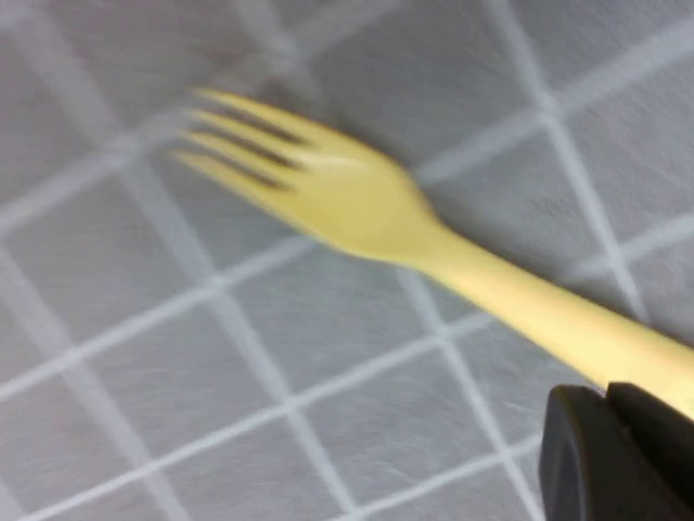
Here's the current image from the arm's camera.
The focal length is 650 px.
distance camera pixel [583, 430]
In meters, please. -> 0.093
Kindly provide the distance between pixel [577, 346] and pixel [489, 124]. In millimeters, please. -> 69
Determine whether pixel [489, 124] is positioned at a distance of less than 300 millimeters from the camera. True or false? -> true
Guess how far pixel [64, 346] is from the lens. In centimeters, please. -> 21.0
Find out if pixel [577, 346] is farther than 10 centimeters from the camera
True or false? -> true
